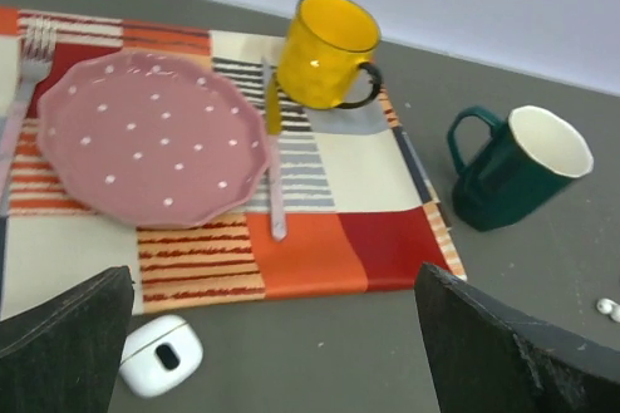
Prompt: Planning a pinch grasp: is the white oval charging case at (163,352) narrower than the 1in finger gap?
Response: nope

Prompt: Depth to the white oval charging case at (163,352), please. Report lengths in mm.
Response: Somewhere near 322mm.

